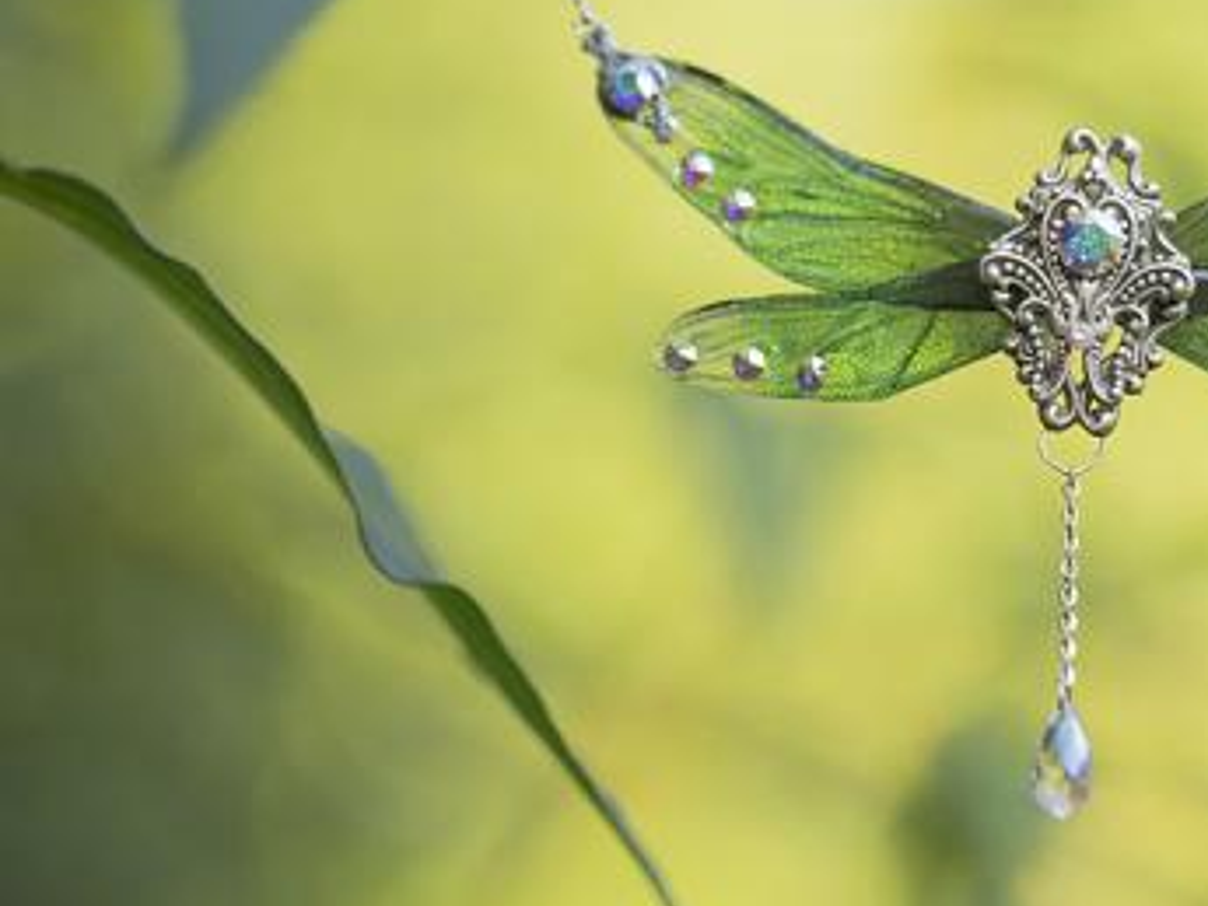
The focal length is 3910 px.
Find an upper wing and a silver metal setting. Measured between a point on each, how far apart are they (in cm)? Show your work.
Upper wing: pixel (796, 187), depth ≈ 34.4 cm
Silver metal setting: pixel (1087, 281), depth ≈ 33.6 cm
Offset in the image plane ≈ 2.7 cm
Depth offset = 34.4 - 33.6 = 0.8 cm
Distance = √(offset in the image plane² + depth offset²) = √(2.7² + 0.8²) = 2.8 cm
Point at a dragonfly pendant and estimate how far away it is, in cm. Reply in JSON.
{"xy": [1090, 253], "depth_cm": 33.5}
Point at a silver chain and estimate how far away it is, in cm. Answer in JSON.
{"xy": [1069, 592], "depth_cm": 35.0}
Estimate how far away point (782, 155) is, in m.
0.34
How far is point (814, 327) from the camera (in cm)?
34.3
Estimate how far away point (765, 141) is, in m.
0.34
